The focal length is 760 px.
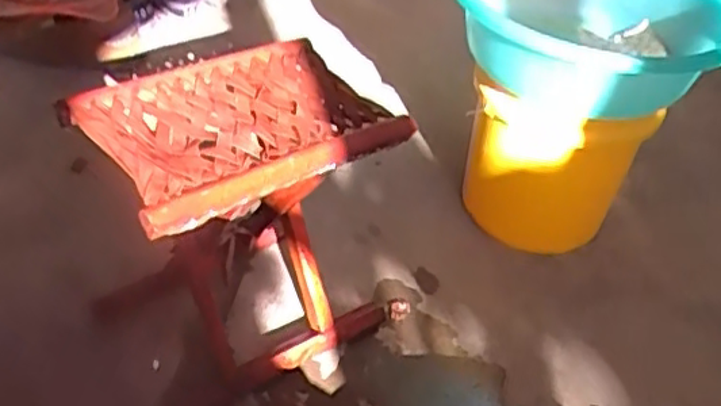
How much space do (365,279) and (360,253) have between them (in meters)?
0.056

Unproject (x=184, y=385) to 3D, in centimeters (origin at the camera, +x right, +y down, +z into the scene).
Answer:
(-22.4, 23.2, 96.1)

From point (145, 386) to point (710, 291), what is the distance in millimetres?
834

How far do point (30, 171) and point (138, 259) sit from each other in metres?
0.380

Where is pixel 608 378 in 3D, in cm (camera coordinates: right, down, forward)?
(31.4, 22.2, 95.8)

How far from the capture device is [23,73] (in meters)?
1.476

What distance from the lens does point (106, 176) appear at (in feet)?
3.829

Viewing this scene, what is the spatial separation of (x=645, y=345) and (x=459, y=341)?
269mm

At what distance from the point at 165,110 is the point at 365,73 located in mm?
863

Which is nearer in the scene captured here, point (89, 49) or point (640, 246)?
point (640, 246)

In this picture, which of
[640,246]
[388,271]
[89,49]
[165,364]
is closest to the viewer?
[165,364]

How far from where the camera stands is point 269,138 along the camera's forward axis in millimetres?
793

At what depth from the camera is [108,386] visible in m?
0.963

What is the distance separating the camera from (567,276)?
1157 millimetres

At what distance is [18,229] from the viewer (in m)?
1.152

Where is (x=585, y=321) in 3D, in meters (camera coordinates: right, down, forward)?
(0.323, 0.170, 1.085)

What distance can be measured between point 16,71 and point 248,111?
2.842 feet

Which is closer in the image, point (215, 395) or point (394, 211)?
point (215, 395)

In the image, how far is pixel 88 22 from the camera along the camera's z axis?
4.663ft

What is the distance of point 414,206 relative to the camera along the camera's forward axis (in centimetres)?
134.6

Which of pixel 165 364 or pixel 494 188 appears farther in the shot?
pixel 494 188

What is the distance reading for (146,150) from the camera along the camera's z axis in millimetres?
762

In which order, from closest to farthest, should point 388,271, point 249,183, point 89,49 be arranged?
1. point 249,183
2. point 388,271
3. point 89,49
